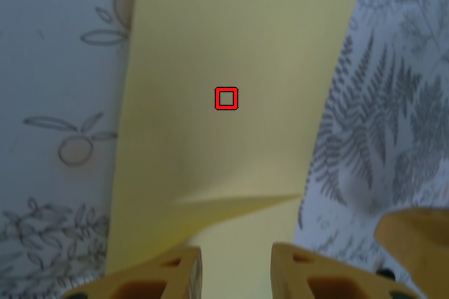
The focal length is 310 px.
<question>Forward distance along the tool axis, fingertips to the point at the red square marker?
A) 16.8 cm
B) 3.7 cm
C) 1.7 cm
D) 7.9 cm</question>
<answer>B</answer>
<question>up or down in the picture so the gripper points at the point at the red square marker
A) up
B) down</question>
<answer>A</answer>
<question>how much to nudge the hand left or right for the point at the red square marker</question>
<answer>0.4 cm to the left</answer>
